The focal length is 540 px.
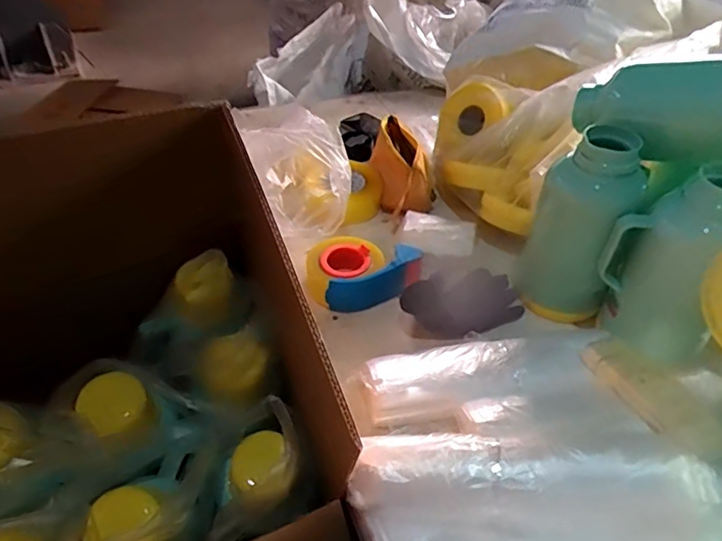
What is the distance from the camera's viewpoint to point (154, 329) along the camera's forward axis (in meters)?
0.781

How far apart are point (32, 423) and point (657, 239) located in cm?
75.1

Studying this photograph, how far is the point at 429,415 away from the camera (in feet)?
2.113

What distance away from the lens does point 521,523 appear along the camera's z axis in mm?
523

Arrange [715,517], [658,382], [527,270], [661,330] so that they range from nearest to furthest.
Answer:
[715,517], [658,382], [661,330], [527,270]

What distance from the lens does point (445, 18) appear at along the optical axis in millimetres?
1384

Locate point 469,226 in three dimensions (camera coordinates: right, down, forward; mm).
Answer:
(175, -71, 874)

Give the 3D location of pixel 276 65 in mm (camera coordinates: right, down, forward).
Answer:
(-216, -522, 1377)

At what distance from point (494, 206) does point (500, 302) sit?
178mm

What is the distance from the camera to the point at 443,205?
1.034m

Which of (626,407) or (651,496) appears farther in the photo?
(626,407)

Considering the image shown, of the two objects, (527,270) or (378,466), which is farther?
(527,270)

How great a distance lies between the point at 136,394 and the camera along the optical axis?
0.654 metres

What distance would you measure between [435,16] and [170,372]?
3.662ft

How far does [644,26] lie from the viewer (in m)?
0.971

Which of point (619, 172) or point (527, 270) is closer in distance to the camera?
point (619, 172)

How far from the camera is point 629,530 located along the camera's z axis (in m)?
0.517

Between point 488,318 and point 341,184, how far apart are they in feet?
0.960

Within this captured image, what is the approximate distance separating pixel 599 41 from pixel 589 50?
0.82 inches

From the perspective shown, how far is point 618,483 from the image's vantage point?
20.62 inches

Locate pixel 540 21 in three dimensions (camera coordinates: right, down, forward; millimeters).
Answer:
(339, -472, 1027)

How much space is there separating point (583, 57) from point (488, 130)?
0.241 m

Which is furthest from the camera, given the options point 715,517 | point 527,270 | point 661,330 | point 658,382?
point 527,270
